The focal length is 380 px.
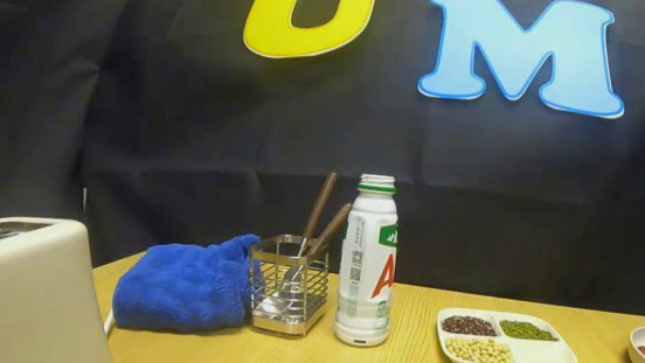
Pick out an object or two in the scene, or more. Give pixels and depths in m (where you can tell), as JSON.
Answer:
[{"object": "blue cloth", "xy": [188, 288], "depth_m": 0.415}, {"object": "bottle", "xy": [367, 260], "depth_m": 0.381}, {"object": "wire holder", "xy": [288, 284]}]

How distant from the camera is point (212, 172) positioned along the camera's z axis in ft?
2.595

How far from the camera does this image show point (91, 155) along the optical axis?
3.073ft

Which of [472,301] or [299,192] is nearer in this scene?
[472,301]

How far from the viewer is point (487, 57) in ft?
2.023

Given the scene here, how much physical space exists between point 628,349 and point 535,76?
0.529 metres

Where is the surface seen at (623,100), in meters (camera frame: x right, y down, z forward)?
(0.511, -0.216, 0.528)

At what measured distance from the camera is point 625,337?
15.27 inches

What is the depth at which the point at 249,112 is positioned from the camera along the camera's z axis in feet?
2.528

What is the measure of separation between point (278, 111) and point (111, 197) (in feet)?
1.701

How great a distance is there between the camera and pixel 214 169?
79.0cm

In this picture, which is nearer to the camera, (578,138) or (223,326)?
(223,326)

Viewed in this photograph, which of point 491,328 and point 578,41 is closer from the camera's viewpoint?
point 491,328

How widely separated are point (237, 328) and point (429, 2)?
0.729 m

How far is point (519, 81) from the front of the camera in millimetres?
593

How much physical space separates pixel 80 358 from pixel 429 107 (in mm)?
636

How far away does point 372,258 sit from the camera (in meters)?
0.381

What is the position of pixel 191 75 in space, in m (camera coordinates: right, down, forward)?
(-0.310, -0.300, 0.830)
